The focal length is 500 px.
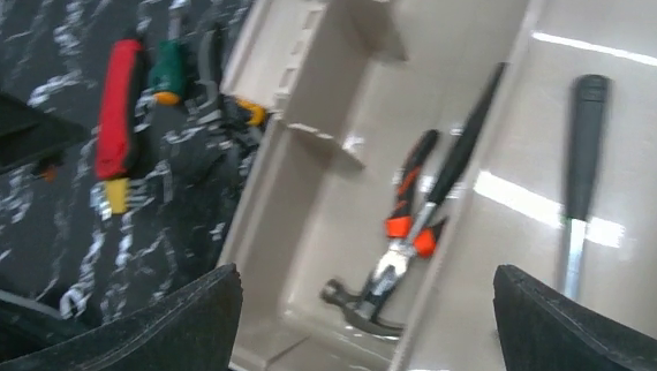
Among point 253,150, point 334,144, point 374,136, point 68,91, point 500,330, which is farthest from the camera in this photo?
point 68,91

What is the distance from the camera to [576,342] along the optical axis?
0.275 feet

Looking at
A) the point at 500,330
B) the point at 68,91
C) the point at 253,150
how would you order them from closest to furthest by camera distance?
1. the point at 500,330
2. the point at 253,150
3. the point at 68,91

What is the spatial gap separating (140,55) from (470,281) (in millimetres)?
413

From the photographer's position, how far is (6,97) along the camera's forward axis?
14.71 inches

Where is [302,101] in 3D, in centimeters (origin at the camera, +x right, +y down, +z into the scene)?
(-1.7, -5.8, 35.6)

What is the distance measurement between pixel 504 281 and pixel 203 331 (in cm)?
8.0

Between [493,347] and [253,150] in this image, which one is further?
[253,150]

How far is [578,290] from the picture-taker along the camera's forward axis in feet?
0.837

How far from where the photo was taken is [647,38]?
265 millimetres

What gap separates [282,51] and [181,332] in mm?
289

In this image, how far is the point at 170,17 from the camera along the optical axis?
0.532 metres

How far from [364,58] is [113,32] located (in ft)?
0.952

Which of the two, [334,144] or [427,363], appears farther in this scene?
[334,144]

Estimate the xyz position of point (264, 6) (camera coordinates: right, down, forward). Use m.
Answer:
(-0.045, -0.128, 0.368)

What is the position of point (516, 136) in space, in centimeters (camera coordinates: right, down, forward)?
(10.8, -2.8, 27.9)

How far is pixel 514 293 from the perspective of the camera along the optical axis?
0.123 meters

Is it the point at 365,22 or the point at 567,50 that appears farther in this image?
the point at 365,22

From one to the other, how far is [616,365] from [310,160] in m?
0.334

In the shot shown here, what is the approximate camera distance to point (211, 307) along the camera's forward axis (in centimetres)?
12.2

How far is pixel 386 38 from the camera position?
1.312 feet

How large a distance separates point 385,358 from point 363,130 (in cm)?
19.2

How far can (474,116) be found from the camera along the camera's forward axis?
0.399 meters
